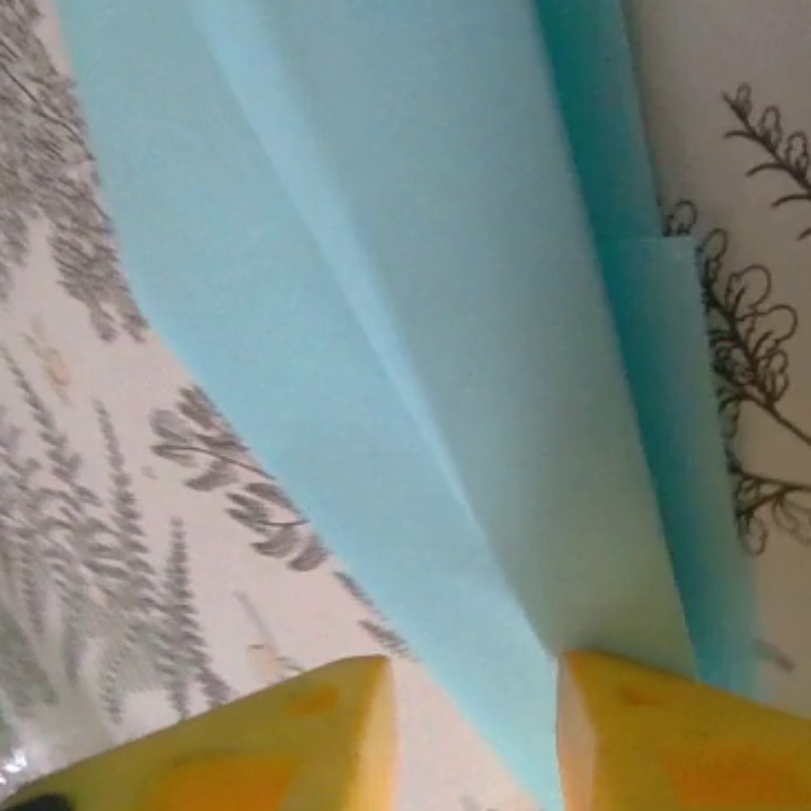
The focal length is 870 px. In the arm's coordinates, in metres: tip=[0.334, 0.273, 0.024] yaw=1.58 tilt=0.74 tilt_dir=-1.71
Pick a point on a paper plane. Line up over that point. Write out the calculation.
Paper plane: pixel (395, 255)
Where the gripper would land: (535, 649)
Error right in the image ≈ -0.014 m
Error up in the image ≈ 0.045 m
Image right, in the arm's axes = (cos(yaw), sin(yaw)) = (cos(1.58), sin(1.58)) = (-0.009, 1.000)
Image up, in the arm's axes = (-sin(yaw), cos(yaw)) = (-1.000, -0.009)
Move = error right * image right + error up * image up = -0.014 * (-0.009, 1.000) + 0.045 * (-1.000, -0.009) = (-0.045, -0.014) m
Goal = tip + move = (0.334, 0.273) + (-0.045, -0.014) = (0.289, 0.259) m
Distance to move = sqrt((-0.045)^2 + (-0.014)^2) = 0.047 m
Lined up before moving (within 0.02 m)? 0.047 >= 0.02, so no
